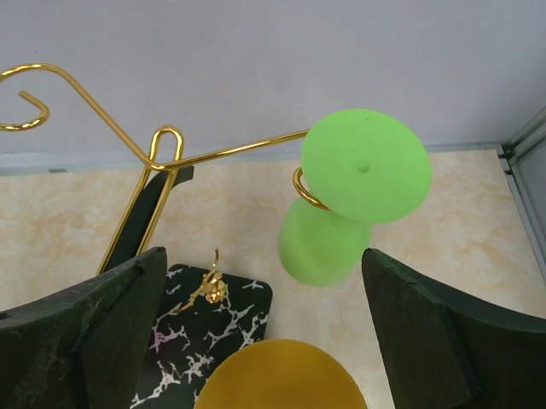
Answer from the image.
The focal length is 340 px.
By my estimate, the point at (132,286) is 11 cm from the camera.
By my estimate, the point at (157,284) is 14 cm from the camera.
By my estimate, the point at (20,253) is 46 cm from the camera.
By my estimate, the point at (314,390) is 14 cm from the camera.
By my estimate, the point at (176,222) is 48 cm from the camera.
By my estimate, the point at (434,307) is 9 cm from the camera.
A string stretched from the point at (20,253) to the point at (132,286) would measure 46 cm.
